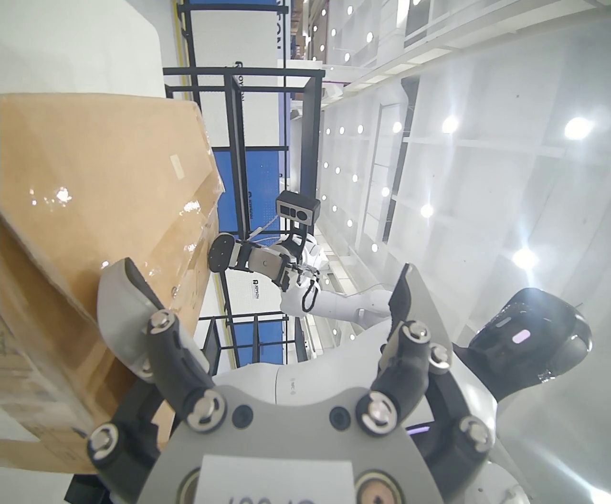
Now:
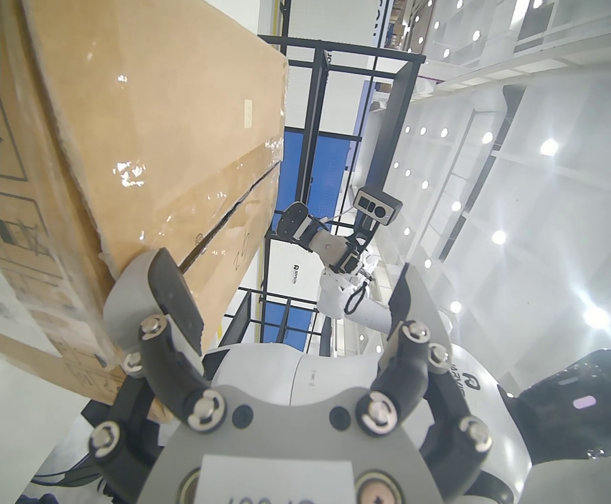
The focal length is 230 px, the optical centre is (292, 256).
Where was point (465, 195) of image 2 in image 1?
[390, 181]
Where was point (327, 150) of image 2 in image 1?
[258, 162]
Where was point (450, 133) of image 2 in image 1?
[365, 129]
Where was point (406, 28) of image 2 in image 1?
[307, 38]
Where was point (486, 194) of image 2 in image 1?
[407, 176]
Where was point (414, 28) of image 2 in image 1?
[314, 37]
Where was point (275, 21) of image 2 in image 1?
[180, 49]
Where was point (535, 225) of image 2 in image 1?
[453, 193]
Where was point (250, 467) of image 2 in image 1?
on the gripper
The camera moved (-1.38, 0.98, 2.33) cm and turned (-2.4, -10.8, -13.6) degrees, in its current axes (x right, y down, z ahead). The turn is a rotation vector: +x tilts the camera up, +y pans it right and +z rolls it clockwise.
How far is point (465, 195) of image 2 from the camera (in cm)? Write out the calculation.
Same point in image 1: (390, 181)
Lens distortion: too large to triangulate
Estimated depth ≈ 471.4 cm
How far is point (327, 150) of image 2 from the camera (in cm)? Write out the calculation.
Same point in image 1: (258, 162)
Lens distortion: small
Corrected for the turn = (258, 162) rotated by (2.4, 10.8, 13.6) degrees = (326, 150)
Parallax in x = 326 − 327 = -1 px, too small to triangulate
Estimated depth ≈ 279.3 cm
